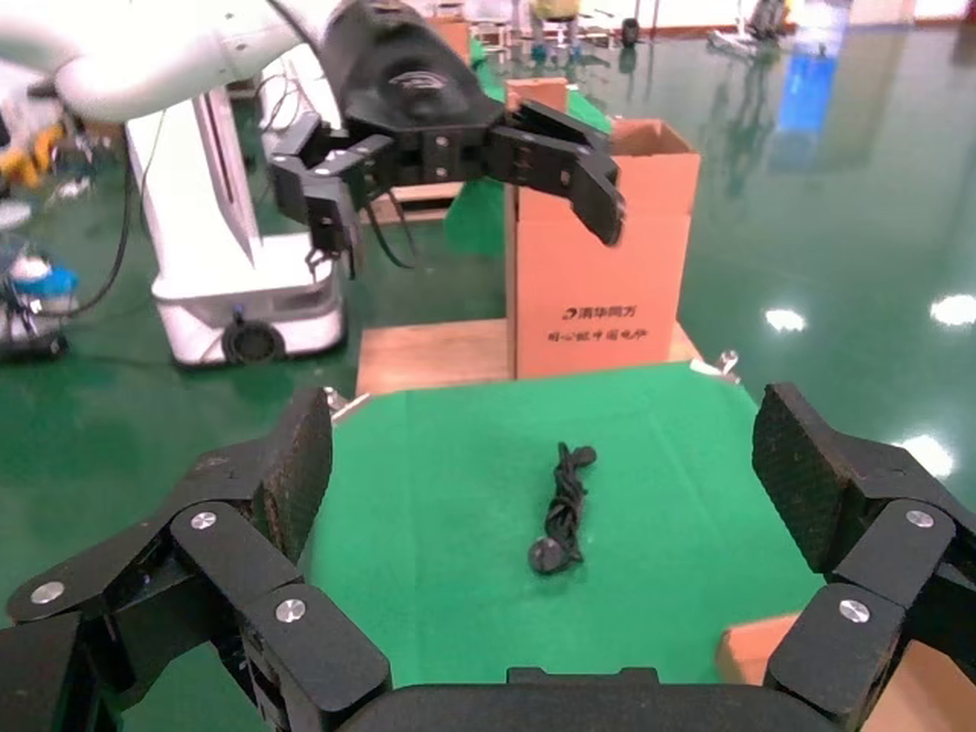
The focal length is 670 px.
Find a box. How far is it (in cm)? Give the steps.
Position in the image: (592, 293)
Endpoints: (510, 248), (685, 248)
Size in pixels = 685 - 510 = 175 px
Real size ≈ 39.8 cm
Distance = focal length * real size / size in pixels = 670 * 39.8 / 175 = 152.4 cm
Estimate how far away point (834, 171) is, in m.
3.220
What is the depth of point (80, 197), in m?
3.546
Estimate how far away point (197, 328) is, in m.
2.097
